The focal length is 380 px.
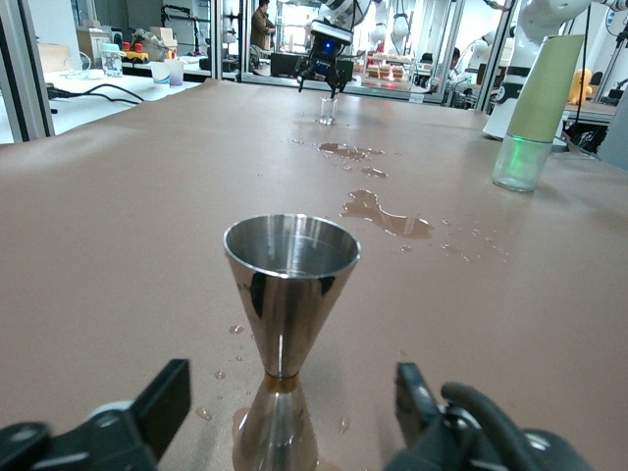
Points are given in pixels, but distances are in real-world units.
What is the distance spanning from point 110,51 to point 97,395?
1.670m

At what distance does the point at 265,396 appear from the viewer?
0.164 meters

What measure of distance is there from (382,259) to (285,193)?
0.621 ft

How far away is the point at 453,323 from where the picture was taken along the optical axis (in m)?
0.294

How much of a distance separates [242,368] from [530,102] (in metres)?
0.597

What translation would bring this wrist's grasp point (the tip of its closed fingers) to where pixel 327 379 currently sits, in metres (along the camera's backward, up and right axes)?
(-0.067, -0.023, 0.017)

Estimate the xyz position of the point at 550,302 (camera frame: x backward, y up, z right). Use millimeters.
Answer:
(-335, -56, 208)

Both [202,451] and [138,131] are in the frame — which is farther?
[138,131]

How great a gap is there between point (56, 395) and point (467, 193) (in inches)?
22.18

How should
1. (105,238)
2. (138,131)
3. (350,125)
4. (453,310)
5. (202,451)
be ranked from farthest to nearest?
1. (350,125)
2. (138,131)
3. (105,238)
4. (453,310)
5. (202,451)

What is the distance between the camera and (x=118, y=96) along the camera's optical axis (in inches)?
42.44

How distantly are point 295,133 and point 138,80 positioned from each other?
0.954 metres

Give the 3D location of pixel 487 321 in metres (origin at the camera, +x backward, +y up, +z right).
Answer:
(-0.301, -0.065, 0.135)

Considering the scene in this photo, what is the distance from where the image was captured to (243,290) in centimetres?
12.4

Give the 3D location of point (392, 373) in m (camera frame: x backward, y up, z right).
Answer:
(-0.241, -0.085, 0.048)

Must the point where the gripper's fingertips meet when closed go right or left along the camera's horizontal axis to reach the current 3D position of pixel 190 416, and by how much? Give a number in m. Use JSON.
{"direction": "left", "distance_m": 0.056}

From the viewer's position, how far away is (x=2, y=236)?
13.21 inches

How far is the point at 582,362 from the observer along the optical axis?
26.9 centimetres

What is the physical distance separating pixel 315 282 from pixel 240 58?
2.346m

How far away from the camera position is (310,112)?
1.143m

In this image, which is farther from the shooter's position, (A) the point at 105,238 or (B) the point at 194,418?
(A) the point at 105,238

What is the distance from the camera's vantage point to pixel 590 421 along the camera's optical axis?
223 mm

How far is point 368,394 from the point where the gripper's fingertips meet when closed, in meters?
0.078

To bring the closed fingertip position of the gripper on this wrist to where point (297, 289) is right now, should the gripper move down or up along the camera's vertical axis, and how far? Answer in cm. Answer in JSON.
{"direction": "up", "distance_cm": 4.7}

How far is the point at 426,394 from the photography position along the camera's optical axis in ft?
0.410

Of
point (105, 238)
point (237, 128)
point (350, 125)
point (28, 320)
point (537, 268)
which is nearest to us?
point (28, 320)

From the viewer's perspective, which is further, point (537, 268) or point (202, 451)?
point (537, 268)
